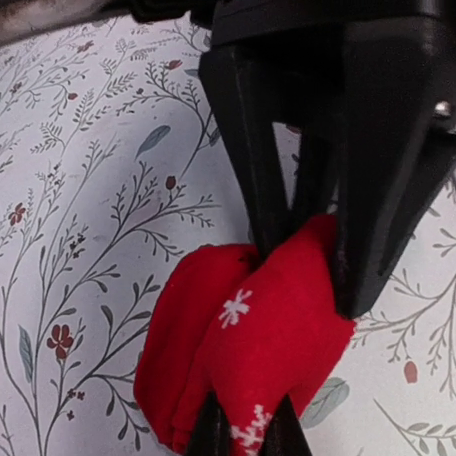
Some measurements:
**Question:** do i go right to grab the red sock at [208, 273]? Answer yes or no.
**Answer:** no

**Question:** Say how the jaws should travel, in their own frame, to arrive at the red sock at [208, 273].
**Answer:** left: 14 mm; up: 25 mm; forward: 37 mm

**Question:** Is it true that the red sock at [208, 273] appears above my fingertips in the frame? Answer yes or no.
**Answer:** yes

